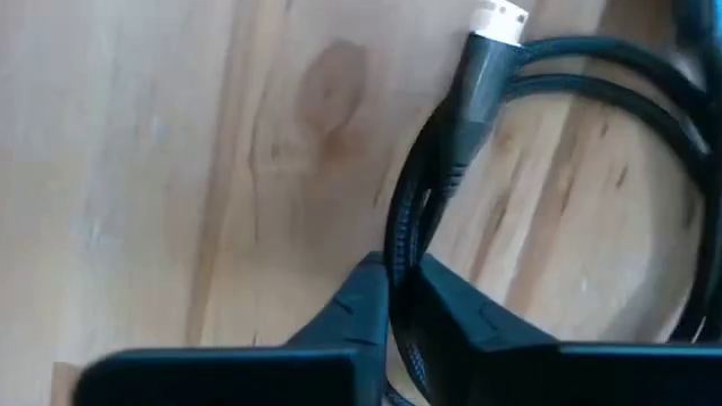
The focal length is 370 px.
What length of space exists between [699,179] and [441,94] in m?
0.079

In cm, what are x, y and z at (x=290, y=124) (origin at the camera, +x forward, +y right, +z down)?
(10.2, -1.9, -2.2)

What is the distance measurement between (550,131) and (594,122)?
12 millimetres

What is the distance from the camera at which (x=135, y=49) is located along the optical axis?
0.322ft

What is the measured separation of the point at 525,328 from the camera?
2.45 inches

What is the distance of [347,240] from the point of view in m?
0.109

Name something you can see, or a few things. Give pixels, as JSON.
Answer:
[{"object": "coiled USB cable", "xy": [531, 124]}]

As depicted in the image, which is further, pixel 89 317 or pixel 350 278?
pixel 89 317

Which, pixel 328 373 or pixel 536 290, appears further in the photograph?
pixel 536 290

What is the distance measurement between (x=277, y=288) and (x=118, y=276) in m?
0.048

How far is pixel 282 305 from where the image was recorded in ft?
0.371

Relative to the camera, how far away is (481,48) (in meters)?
0.086

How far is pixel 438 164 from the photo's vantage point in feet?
0.306

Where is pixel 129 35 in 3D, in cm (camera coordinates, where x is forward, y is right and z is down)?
(9.7, -6.1, -4.4)

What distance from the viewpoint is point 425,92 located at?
101 millimetres

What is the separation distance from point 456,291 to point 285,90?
68 mm

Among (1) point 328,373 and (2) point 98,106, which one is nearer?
(1) point 328,373

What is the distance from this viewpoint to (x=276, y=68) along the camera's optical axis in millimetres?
99
